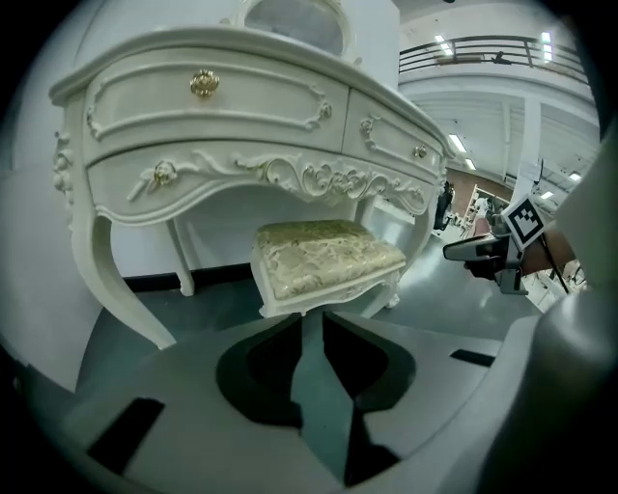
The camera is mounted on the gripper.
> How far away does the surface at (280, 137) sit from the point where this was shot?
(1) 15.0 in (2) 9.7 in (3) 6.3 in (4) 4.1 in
(3) 6.3 in
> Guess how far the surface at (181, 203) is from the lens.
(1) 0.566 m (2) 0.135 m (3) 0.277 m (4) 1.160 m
(2) 0.135 m
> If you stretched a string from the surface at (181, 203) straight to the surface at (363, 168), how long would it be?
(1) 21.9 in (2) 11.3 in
(2) 11.3 in
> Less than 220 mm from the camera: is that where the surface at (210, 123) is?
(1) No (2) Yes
(2) Yes
